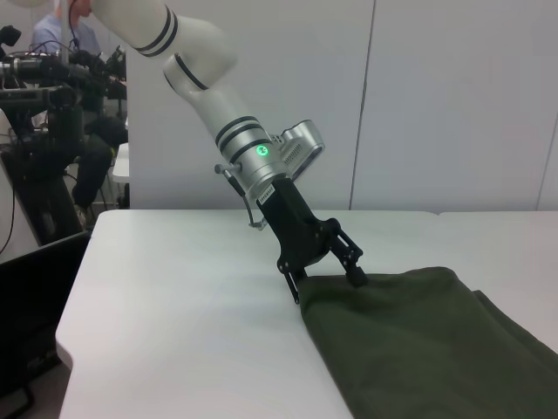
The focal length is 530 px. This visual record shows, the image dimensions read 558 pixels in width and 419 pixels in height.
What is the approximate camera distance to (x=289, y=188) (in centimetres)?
58.4

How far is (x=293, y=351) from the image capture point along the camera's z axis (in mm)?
523

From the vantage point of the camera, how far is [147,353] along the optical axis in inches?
19.83

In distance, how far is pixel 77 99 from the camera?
153.1 centimetres

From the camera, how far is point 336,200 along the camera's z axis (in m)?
0.99

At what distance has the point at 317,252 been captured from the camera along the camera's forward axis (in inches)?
22.26

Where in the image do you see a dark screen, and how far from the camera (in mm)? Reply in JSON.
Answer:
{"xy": [35, 297], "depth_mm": 708}

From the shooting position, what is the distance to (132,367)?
0.48 meters

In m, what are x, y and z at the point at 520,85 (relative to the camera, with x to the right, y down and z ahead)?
(0.430, -0.227, 0.971)

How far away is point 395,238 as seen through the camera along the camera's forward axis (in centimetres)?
85.1

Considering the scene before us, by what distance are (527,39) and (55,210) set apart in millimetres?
1621

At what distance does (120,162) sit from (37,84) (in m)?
0.47

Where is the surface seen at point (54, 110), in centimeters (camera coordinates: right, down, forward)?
(-65.4, -28.7, 152.1)

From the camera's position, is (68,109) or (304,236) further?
(68,109)

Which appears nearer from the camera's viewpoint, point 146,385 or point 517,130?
point 146,385

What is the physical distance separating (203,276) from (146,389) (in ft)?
0.76

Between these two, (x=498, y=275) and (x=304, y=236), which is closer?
(x=304, y=236)

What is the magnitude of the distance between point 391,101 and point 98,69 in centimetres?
99.1
